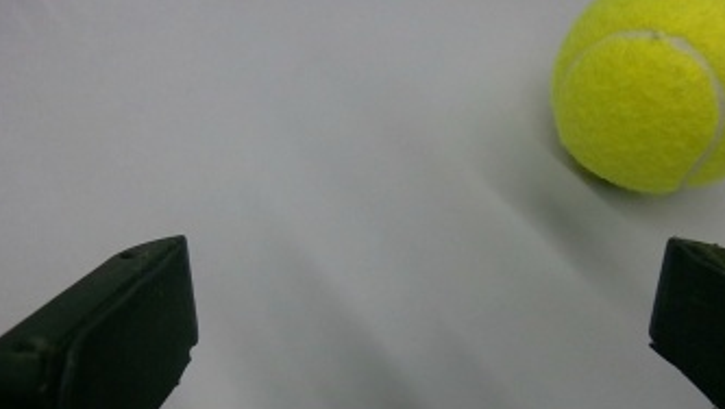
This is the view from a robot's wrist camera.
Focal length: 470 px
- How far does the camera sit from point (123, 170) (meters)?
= 0.179
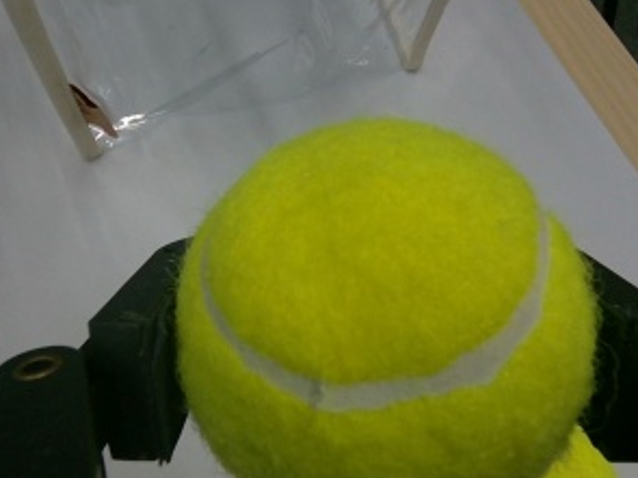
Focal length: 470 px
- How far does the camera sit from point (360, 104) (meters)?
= 0.311
